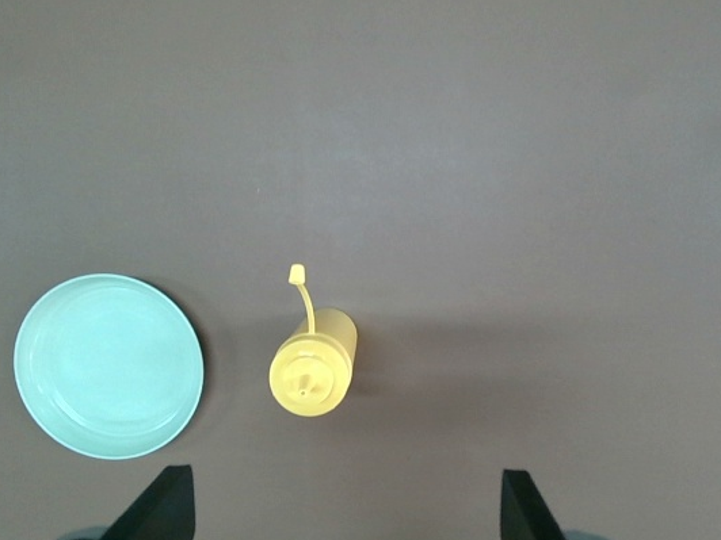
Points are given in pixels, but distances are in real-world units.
[request] Any idea how far pixel (75, 328) is from pixel (607, 487)?
[reply] Looks like 60.7 centimetres.
[request] How far into the scene is pixel (18, 168), counting from the camera?
[reply] I'd say 57.0 centimetres.
[request] What's the z-distance of pixel (75, 328) from the camera?
[reply] I'd estimate 56.9 centimetres.
[request] Work out how far pixel (229, 487) is from the camera's viewpoint.
[reply] Estimated at 58.2 centimetres.
